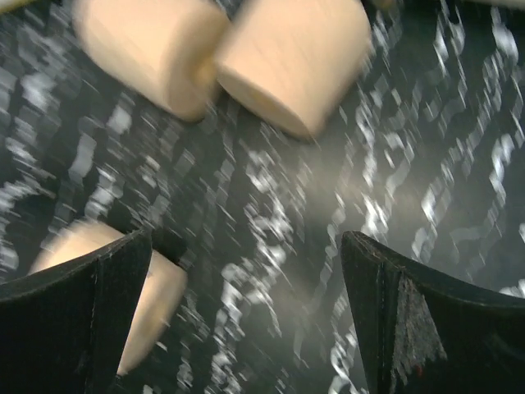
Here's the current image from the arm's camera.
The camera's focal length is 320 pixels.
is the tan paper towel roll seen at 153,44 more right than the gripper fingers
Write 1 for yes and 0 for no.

0

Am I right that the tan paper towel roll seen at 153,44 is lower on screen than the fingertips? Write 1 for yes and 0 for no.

0

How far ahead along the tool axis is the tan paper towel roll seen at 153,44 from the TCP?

approximately 7.6 in

